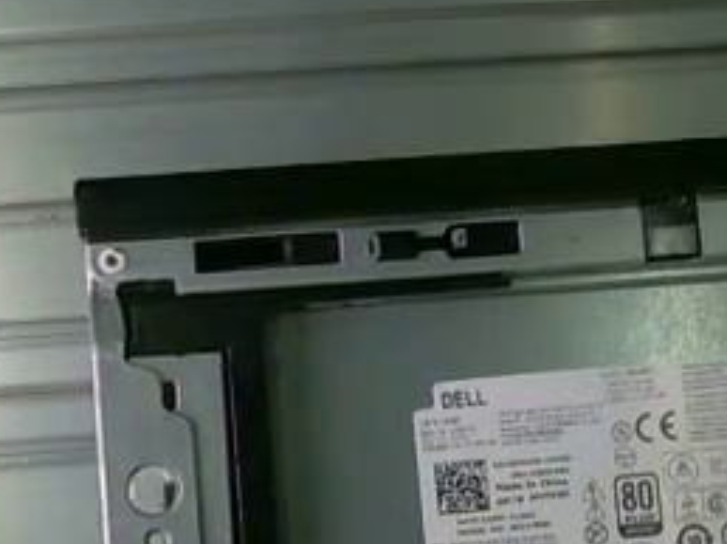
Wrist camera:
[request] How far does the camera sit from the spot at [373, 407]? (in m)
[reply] Approx. 0.215m.
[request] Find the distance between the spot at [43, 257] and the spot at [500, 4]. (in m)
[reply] Approx. 0.178m.
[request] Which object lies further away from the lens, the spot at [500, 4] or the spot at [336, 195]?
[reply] The spot at [500, 4].
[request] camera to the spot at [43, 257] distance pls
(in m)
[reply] Approx. 0.362m.
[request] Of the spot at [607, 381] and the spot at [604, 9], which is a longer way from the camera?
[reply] The spot at [604, 9].
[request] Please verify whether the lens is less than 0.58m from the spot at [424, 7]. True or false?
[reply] True.
